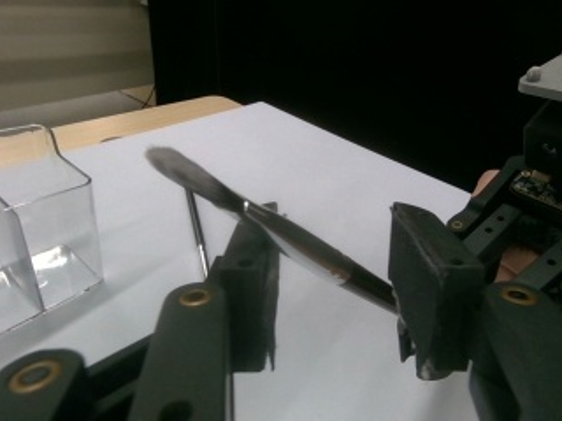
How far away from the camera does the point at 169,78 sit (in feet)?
4.512

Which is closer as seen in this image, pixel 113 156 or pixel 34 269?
pixel 34 269

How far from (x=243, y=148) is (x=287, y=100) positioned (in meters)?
0.852

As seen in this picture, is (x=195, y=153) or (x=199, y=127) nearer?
(x=195, y=153)

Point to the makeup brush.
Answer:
(278, 230)

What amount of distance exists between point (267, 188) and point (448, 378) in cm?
25.3

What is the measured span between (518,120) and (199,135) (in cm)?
72.1

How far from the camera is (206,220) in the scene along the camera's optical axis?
35.9 cm

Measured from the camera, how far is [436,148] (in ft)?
3.219

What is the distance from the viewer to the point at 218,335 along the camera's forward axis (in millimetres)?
61

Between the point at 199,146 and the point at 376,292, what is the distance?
42.3 centimetres

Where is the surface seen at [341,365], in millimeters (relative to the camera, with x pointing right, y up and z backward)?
(41, -105, -255)

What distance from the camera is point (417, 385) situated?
0.251 m

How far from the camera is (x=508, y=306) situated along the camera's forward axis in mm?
65

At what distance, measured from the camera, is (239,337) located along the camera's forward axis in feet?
0.255

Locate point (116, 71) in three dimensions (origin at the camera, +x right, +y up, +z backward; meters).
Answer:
(-0.693, 0.591, -1.639)

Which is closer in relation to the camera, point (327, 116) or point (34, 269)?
point (34, 269)

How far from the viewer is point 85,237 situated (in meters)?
0.248
